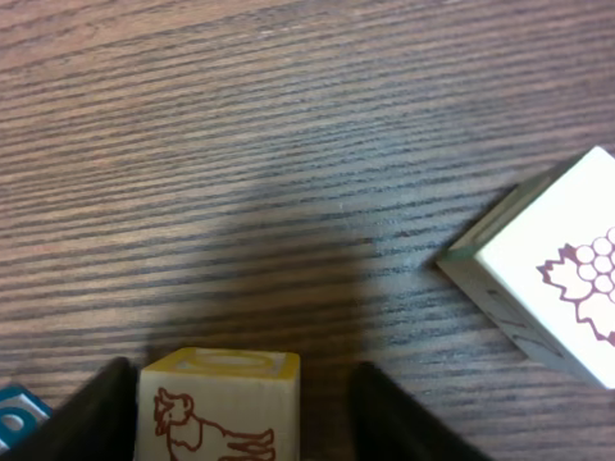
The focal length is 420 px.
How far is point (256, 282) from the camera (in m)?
0.109
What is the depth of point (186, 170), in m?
0.116
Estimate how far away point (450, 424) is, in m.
0.098
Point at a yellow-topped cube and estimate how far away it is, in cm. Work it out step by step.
Location: (219, 395)
Opposite edges: (139, 404), (297, 404)
Size in pixels = 297 - 139 = 158 px
Real size: about 3.0 cm
Depth = focal length * real size / size in pixels = 420 * 3.0 / 158 = 8.0 cm
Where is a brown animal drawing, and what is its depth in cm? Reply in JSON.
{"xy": [199, 439], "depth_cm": 7.8}
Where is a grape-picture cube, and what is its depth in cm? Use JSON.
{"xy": [557, 264], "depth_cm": 7.0}
